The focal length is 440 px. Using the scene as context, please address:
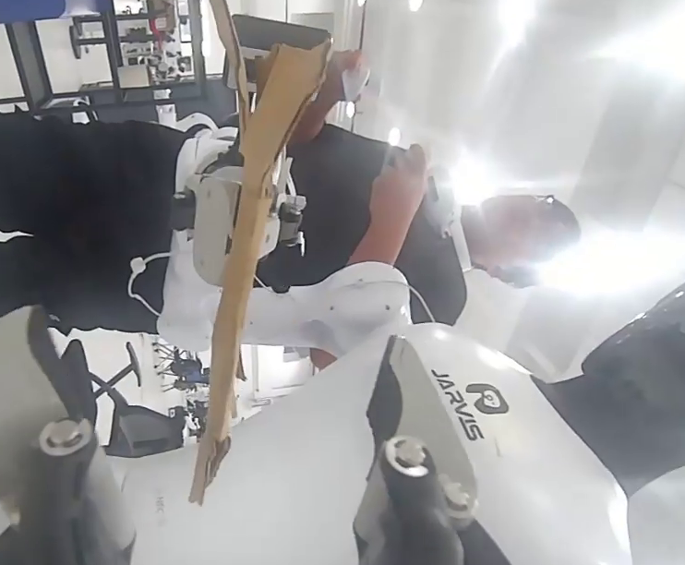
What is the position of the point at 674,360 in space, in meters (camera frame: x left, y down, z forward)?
(-0.311, 0.075, 0.466)

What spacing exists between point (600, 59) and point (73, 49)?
15.800 ft

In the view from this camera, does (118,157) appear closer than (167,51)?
Yes

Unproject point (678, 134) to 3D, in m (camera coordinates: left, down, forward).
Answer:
(-3.318, -1.457, 5.168)

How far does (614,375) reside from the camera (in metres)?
0.496

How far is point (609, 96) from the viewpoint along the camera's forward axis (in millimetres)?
4956

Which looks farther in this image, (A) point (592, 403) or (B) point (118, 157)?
(B) point (118, 157)

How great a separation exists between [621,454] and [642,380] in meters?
0.074

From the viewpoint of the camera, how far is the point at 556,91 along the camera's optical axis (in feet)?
17.337

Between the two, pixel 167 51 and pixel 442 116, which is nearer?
pixel 167 51

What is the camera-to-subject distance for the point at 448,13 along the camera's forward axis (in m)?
6.059

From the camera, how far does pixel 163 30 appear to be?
14.538ft

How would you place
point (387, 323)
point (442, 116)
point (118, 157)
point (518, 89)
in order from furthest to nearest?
point (442, 116) → point (518, 89) → point (118, 157) → point (387, 323)

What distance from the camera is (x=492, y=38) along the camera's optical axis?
18.613 ft

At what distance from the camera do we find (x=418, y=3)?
250.28 inches

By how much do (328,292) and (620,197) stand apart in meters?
5.697

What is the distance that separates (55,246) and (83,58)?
140.68 inches

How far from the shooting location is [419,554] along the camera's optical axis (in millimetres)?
69

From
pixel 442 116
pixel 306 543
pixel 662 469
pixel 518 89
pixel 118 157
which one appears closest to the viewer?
pixel 306 543

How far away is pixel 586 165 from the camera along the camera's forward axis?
17.698ft

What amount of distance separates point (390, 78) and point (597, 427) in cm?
718.3

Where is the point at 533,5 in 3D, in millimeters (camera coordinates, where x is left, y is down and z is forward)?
(-1921, -2824, 5240)

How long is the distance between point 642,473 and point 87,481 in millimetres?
544
